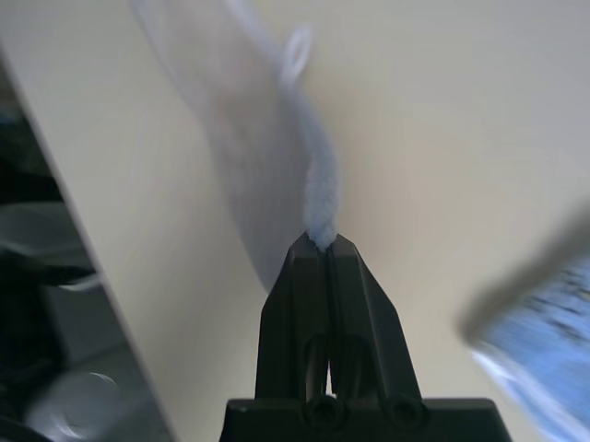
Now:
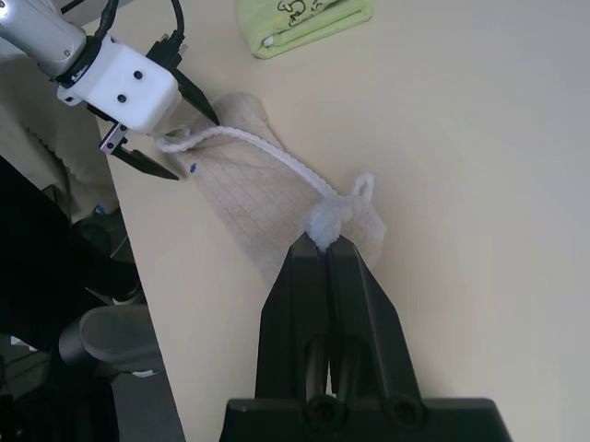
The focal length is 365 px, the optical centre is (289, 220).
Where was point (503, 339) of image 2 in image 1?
[397, 204]
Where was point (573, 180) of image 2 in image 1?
[469, 69]
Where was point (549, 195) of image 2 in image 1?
[448, 81]
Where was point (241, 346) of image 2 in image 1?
[166, 222]
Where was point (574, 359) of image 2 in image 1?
[448, 217]
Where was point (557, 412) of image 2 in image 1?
[430, 256]
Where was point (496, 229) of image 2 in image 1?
[401, 112]
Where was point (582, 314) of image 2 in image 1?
[458, 182]
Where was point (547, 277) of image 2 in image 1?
[437, 153]
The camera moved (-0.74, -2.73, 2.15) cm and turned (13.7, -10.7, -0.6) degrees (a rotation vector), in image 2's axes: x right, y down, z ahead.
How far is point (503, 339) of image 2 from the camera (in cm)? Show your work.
Same point in image 1: (397, 204)
Lens distortion: small
Corrected for the turn = (397, 204) rotated by (-13.7, 10.7, 0.6) degrees = (479, 296)
Parallax in y = 296 − 339 = -43 px
Pixels from centre = 296 − 220 = 76 px
Depth = (focal length × move down − pixels from centre × move ahead) / parallax = (365 × (-2.73) − 76 × 2.15) / (-43) = (-996.45 − 163.4) / (-43) = -1159.85 / (-43) = 27.0 cm
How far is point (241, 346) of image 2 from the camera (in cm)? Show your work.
Same point in image 1: (166, 222)
Lens distortion: small
Corrected for the turn = (166, 222) rotated by (-13.7, 10.7, 0.6) degrees = (236, 308)
Parallax in y = 308 − 346 = -38 px
Pixels from centre = 308 − 220 = 88 px
Depth = (focal length × move down − pixels from centre × move ahead) / parallax = (365 × (-2.73) − 88 × 2.15) / (-38) = (-996.45 − 189.2) / (-38) = -1185.65 / (-38) = 31.2 cm
